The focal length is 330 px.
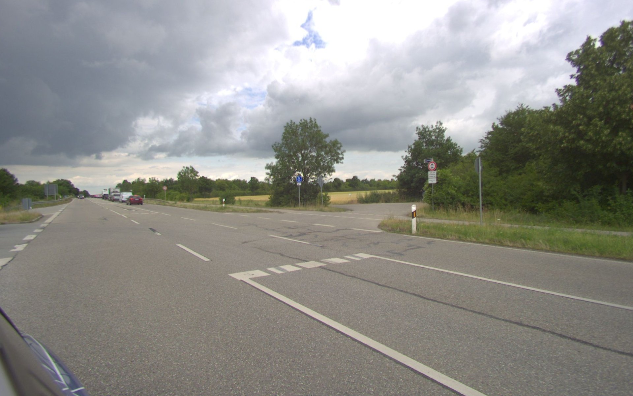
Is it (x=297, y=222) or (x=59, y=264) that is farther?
(x=297, y=222)

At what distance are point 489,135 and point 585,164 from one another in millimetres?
11843

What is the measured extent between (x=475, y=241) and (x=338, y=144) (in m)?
25.7

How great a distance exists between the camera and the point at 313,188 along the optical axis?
3129cm

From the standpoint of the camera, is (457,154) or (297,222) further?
(457,154)

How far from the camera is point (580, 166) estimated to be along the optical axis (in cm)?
1444

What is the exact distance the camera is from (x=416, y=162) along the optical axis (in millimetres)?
39787

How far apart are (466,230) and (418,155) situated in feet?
97.5

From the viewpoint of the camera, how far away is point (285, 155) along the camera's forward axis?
32262mm

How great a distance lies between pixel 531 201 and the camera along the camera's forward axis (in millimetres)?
18469

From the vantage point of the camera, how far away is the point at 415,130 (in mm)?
40155

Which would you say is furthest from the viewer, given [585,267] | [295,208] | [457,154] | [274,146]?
[457,154]

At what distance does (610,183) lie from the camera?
580 inches

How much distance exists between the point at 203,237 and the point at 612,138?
1596 centimetres

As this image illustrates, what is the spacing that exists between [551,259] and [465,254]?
1.65 metres

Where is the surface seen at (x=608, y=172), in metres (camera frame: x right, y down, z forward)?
(12.53, -1.01, 13.89)

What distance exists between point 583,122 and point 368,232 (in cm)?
972

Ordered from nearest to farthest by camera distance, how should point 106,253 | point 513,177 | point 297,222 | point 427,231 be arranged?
point 106,253 < point 427,231 < point 297,222 < point 513,177

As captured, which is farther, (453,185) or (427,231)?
(453,185)

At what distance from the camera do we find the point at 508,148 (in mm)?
23971

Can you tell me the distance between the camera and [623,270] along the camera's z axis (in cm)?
584

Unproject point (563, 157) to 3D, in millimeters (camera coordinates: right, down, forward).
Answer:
(11348, -1739, 14840)

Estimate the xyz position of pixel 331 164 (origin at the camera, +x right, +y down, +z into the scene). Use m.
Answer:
(1.87, -2.96, 31.25)
